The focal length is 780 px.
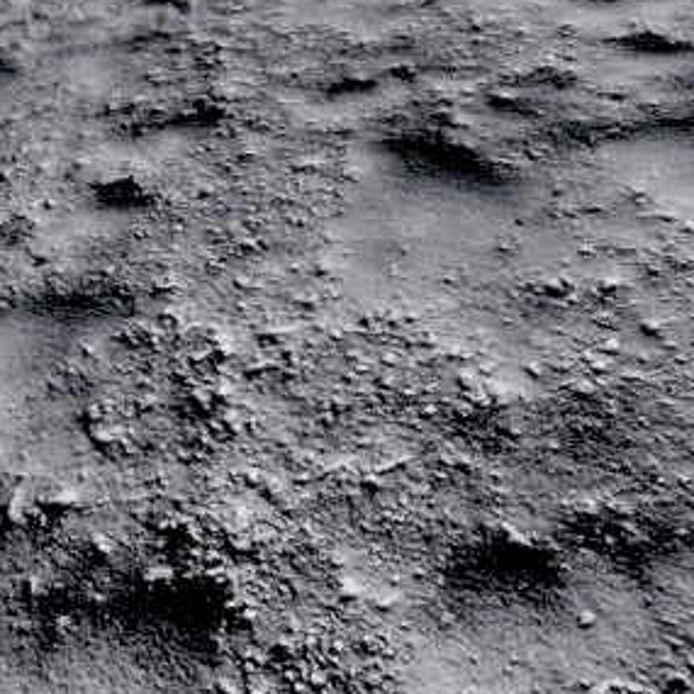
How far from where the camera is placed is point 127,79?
23.6 ft

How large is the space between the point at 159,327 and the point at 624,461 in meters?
2.63

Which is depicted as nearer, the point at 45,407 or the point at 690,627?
the point at 690,627

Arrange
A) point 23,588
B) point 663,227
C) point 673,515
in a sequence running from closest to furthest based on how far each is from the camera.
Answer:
point 673,515
point 23,588
point 663,227

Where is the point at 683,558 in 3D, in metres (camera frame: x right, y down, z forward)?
(1.22, 0.73, 3.04)

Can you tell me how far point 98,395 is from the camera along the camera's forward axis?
437 centimetres

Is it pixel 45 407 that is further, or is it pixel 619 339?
pixel 45 407

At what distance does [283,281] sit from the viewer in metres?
4.62

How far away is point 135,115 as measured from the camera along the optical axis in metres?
6.59

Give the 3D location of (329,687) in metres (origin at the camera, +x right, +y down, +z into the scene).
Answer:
(-0.06, 1.16, 3.09)

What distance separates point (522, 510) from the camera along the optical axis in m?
3.32

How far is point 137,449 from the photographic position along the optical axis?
159 inches

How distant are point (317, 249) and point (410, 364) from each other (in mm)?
1143

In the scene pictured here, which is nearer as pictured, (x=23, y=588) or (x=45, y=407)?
(x=23, y=588)

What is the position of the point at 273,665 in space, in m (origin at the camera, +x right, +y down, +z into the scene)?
(-0.26, 1.12, 3.19)

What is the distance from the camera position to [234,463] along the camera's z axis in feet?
12.6

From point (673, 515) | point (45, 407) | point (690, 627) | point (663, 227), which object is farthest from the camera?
point (45, 407)

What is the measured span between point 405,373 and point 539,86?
2.71 metres

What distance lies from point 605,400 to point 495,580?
932mm

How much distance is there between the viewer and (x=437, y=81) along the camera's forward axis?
227 inches

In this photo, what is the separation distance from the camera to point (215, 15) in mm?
7802

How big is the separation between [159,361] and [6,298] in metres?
1.48

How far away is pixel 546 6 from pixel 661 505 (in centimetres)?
465
